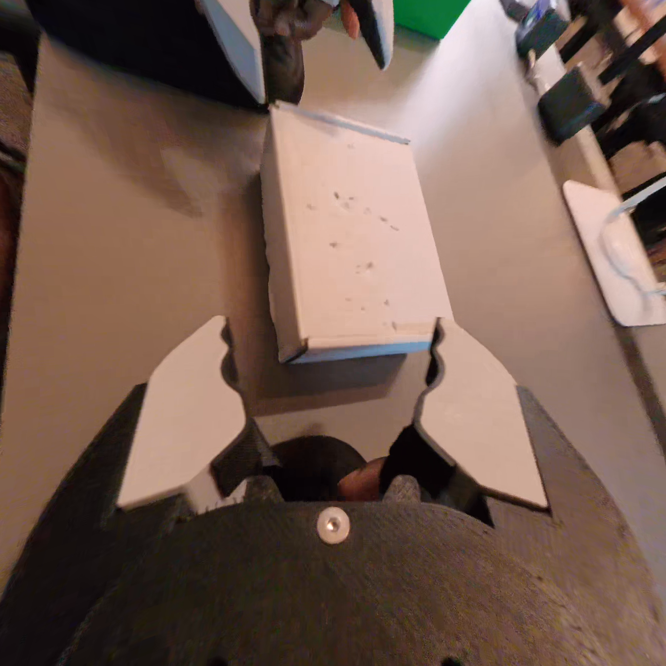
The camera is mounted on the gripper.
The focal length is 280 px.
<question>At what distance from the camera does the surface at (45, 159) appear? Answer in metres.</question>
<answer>Looks like 0.162 metres.</answer>
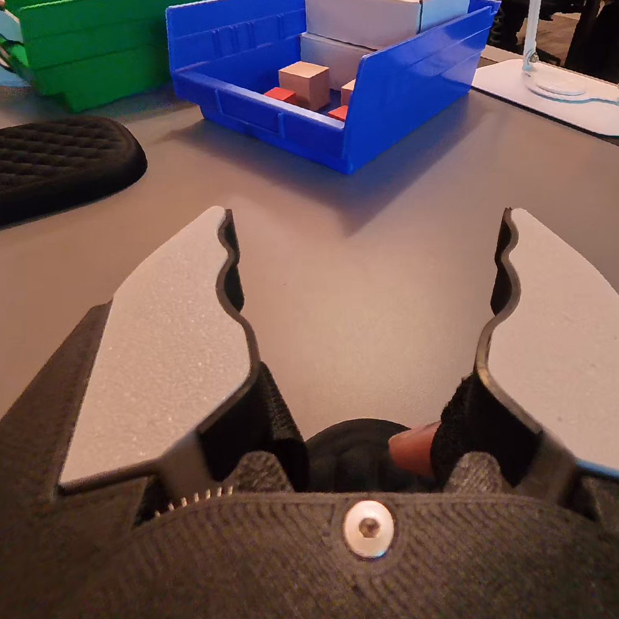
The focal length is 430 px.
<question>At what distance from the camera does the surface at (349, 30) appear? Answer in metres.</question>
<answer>Looks like 0.419 metres.</answer>
